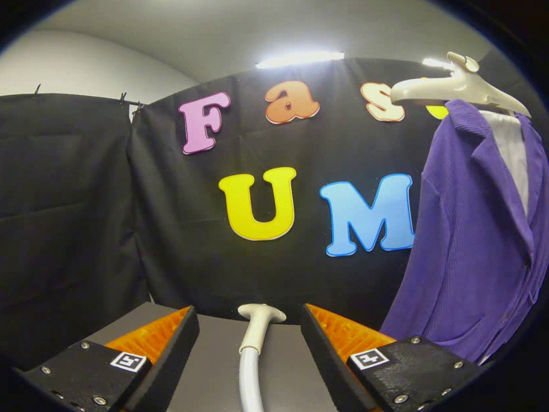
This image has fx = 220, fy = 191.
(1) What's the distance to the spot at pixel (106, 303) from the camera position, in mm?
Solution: 655
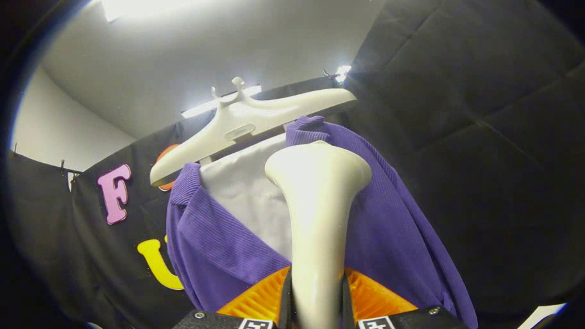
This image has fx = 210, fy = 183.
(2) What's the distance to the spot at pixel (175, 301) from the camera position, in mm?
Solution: 623
